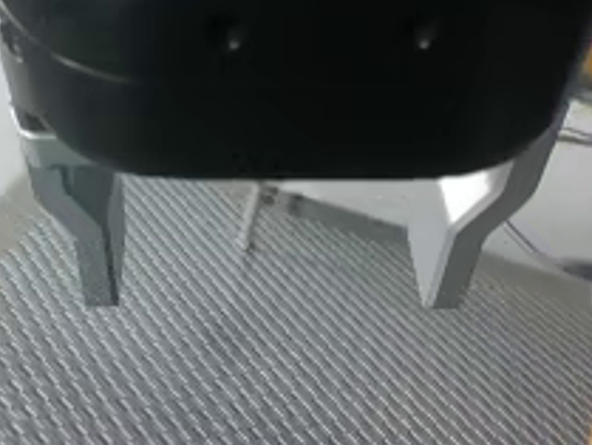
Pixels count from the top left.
Of the pair point (412, 350) and point (86, 440), the one farther out is point (412, 350).
Of point (69, 307) and point (58, 403), the one sitting further away is point (69, 307).
Seen from the camera, point (43, 420) lies at a depth of 60.2 cm.
In camera coordinates, point (279, 355) has a depth of 74.5 cm.
